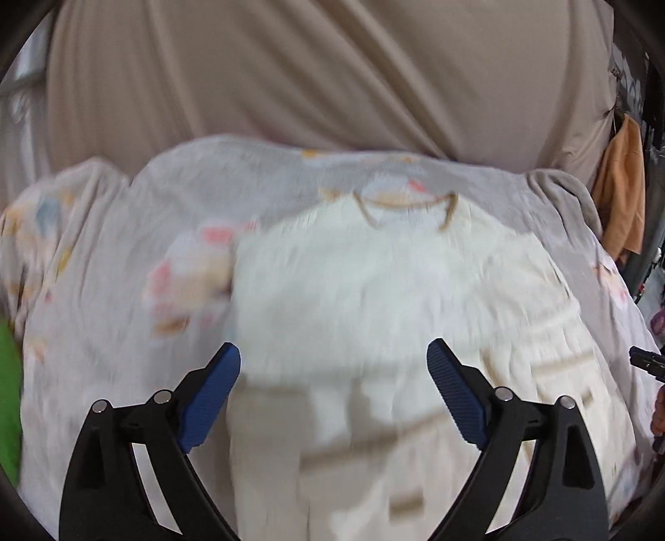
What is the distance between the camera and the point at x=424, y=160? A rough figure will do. 505 mm
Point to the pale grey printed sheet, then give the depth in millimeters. x=125, y=233, 323 mm
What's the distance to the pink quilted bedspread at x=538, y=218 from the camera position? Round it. The camera can't see the pink quilted bedspread from here.
